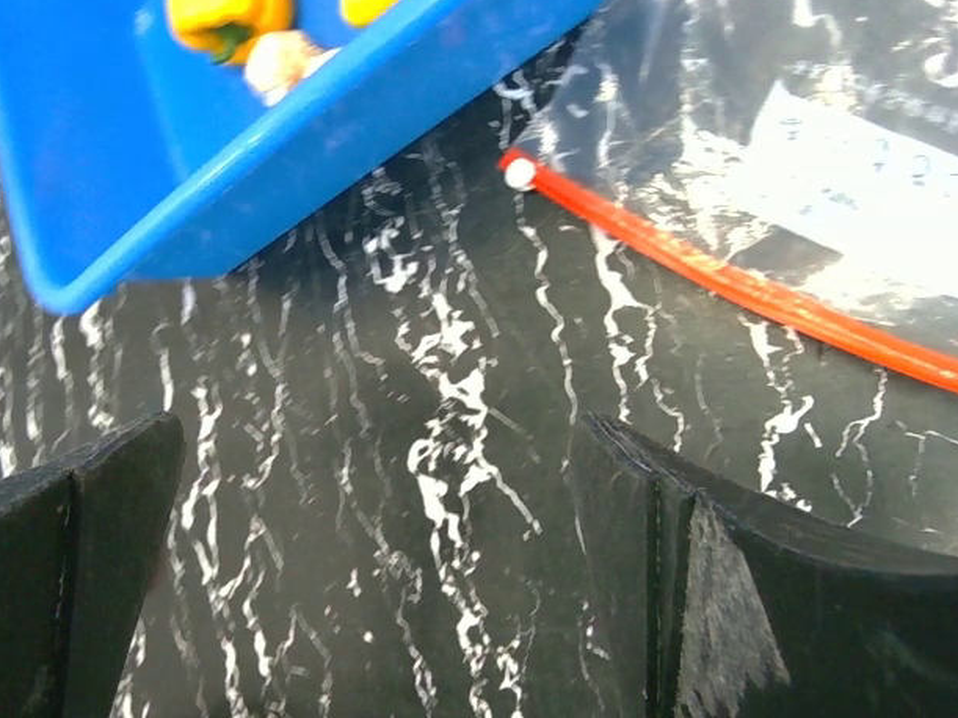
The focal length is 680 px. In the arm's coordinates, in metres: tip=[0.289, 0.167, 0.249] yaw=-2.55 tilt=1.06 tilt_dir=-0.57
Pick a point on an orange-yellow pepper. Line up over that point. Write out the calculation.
Orange-yellow pepper: pixel (228, 0)
Going straight down, the gripper lands at: (651, 402)
Error right in the image ≈ -0.227 m
Error up in the image ≈ 0.245 m
Image right, in the arm's axes = (cos(yaw), sin(yaw)) = (cos(-2.55), sin(-2.55)) = (-0.830, -0.558)
Image up, in the arm's axes = (-sin(yaw), cos(yaw)) = (0.558, -0.830)
Move = error right × image right + error up × image up = -0.227 × (-0.830, -0.558) + 0.245 × (0.558, -0.830) = (0.325, -0.077) m
Goal = tip + move = (0.289, 0.167) + (0.325, -0.077) = (0.614, 0.090) m
Distance to move = √(0.325² + (-0.077)²) = 0.334 m
Lined up before moving (within 0.02 m)? 0.334 ≥ 0.02, so no
